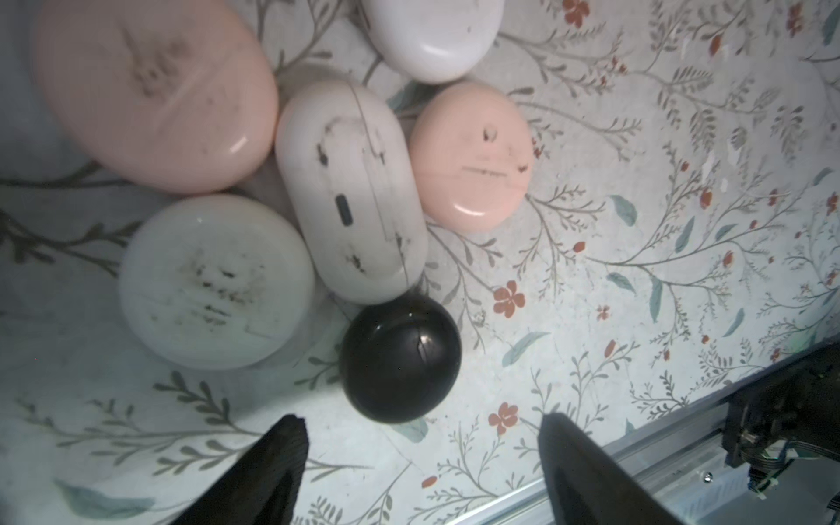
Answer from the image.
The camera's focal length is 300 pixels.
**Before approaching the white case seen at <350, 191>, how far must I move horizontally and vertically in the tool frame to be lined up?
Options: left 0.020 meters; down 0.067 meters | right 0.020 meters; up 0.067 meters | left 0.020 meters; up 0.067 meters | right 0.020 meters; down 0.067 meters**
left 0.020 meters; up 0.067 meters

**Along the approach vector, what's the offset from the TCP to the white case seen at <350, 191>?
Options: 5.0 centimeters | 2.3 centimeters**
2.3 centimeters

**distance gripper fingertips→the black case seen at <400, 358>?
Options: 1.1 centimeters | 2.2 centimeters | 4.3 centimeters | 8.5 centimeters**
2.2 centimeters

